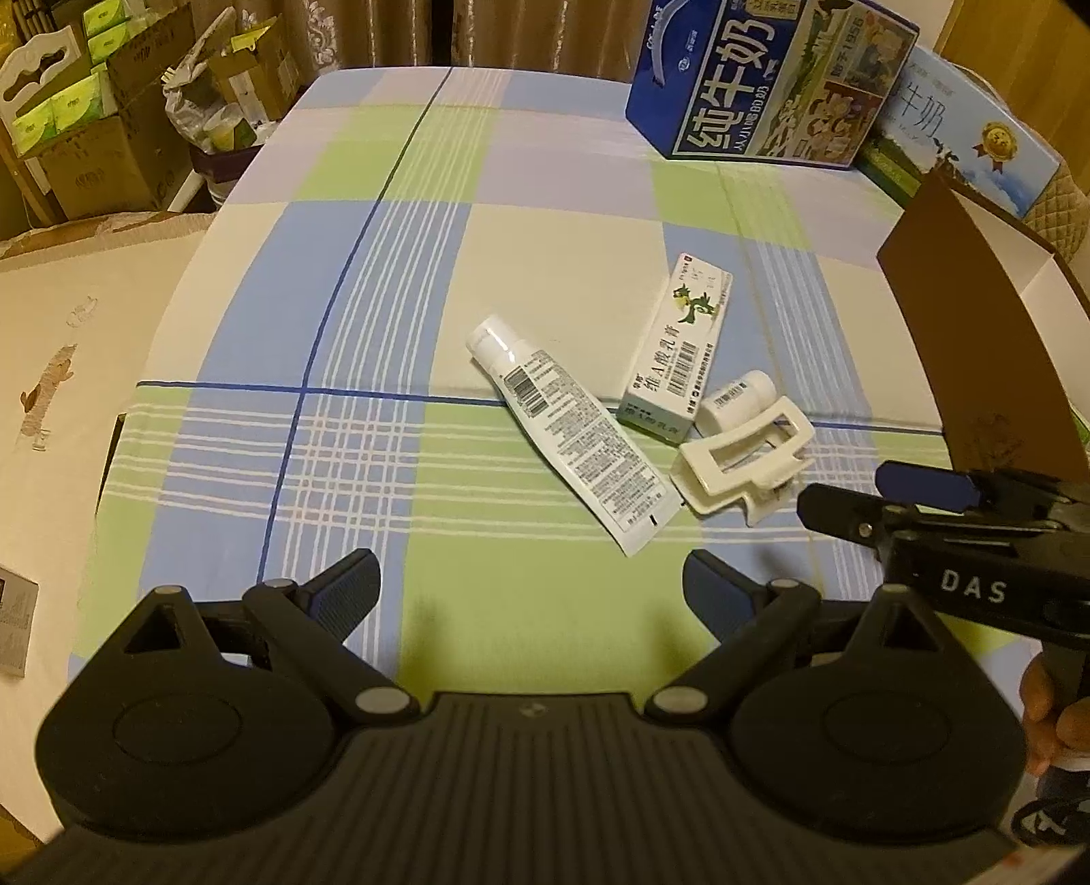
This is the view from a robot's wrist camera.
i need the depth for the small white bottle at pixel (x=724, y=410)
Answer:
The depth is 0.260 m.
Please work out how wide the tube at pixel (x=573, y=431) is.
Answer:
roughly 0.041 m
Could you tell me how long the tube at pixel (x=573, y=431) is in the real world?
Answer:
My estimate is 0.140 m.
Tell me which of the tube at pixel (x=573, y=431) and the box at pixel (x=785, y=81) sits nearer to the lens.
Answer:
The tube, it seems.
